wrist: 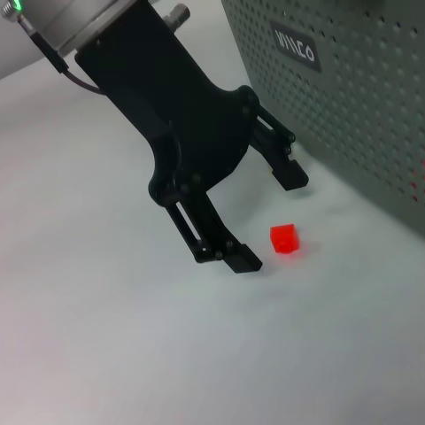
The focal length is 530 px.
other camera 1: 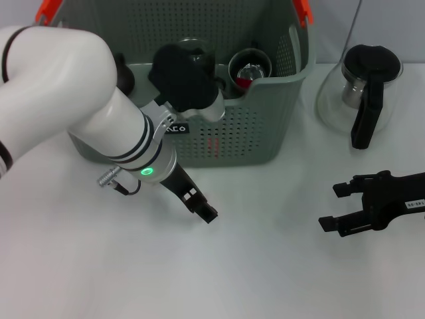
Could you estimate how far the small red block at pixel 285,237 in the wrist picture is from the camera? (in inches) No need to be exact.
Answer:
14 inches.
